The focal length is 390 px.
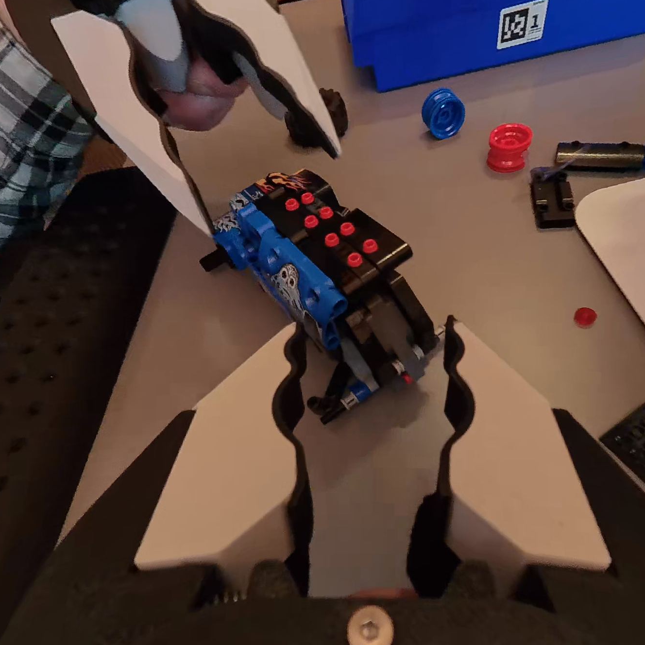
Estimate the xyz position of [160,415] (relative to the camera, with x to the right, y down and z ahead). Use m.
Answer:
(-0.095, 0.058, 0.247)

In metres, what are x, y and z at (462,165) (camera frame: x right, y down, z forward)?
(0.114, -0.123, 0.314)

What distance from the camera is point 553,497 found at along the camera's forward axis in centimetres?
6.3

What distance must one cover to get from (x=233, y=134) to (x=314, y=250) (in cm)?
31.6

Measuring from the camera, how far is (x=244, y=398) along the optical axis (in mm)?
96

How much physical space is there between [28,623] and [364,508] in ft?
0.486

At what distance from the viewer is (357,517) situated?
0.179 m

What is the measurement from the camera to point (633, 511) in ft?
0.193

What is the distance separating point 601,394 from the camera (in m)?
0.180

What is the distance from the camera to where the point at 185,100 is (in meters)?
0.269

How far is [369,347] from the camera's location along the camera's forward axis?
0.532ft

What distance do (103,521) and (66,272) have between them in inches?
11.79

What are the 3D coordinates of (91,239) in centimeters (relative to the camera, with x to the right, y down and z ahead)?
(-17.4, -6.0, 33.8)

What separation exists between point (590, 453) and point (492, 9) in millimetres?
413

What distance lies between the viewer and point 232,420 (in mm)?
89

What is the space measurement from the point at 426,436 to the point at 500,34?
1.234 ft

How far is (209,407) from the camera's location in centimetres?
9.4
